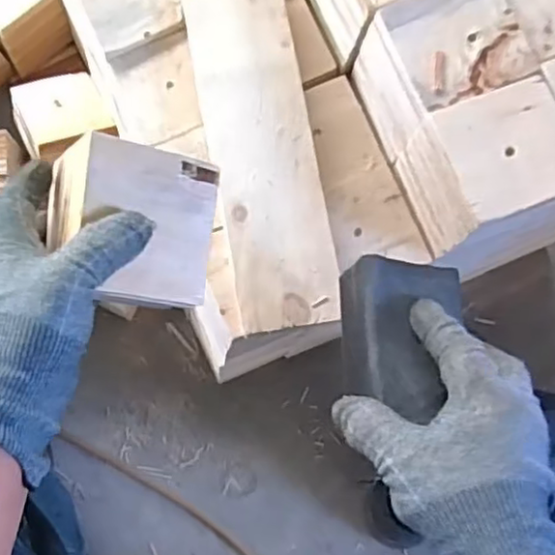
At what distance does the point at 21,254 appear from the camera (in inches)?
14.29

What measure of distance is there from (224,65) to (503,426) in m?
0.390

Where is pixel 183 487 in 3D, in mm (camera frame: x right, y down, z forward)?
(-116, 261, 782)

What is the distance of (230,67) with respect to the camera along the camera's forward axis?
598 mm

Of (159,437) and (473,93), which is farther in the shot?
(159,437)

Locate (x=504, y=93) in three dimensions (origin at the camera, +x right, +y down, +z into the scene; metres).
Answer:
(0.158, -0.128, 0.532)

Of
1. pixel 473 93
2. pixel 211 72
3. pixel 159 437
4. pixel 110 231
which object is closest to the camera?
pixel 110 231

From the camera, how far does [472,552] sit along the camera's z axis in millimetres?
334

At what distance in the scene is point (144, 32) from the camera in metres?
0.609

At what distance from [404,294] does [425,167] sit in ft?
0.496

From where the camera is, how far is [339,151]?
0.606 meters

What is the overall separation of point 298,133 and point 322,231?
86 mm

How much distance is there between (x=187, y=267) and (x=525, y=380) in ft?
0.703

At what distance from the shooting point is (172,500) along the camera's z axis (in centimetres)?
77.8

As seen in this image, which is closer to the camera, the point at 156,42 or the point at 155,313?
the point at 156,42

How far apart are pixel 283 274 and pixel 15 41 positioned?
0.473 metres

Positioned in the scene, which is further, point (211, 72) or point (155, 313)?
point (155, 313)

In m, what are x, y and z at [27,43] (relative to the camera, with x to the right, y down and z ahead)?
(-0.296, -0.274, 0.783)

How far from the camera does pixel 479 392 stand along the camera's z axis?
37.7 centimetres

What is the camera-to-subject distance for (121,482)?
2.557 feet

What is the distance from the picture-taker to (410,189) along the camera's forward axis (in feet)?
1.913

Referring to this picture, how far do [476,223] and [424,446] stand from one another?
202 millimetres

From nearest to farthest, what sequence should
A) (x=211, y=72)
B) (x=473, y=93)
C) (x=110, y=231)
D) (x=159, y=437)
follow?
(x=110, y=231)
(x=473, y=93)
(x=211, y=72)
(x=159, y=437)
